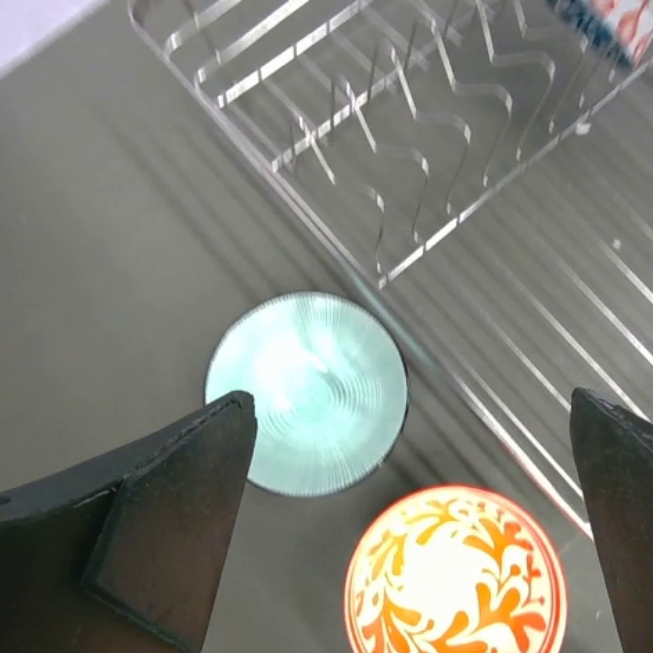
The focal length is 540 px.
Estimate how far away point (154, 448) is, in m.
0.10
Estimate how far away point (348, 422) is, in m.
0.34
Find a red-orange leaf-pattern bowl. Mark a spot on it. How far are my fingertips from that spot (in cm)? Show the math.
Where the fingertips would meet: at (409, 403), depth ≈ 14.9 cm
Red-orange leaf-pattern bowl: at (456, 582), depth ≈ 31.9 cm
Forward = object depth - fingertip depth = 31.9 - 14.9 = 17.0 cm
Right of the fingertips ≈ 2.9 cm
Down from the fingertips ≈ 12.8 cm
Straight-line distance = √(forward² + right² + down²) = √(17.0² + 2.9² + 12.8²) = 21.5 cm
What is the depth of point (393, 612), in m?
0.31
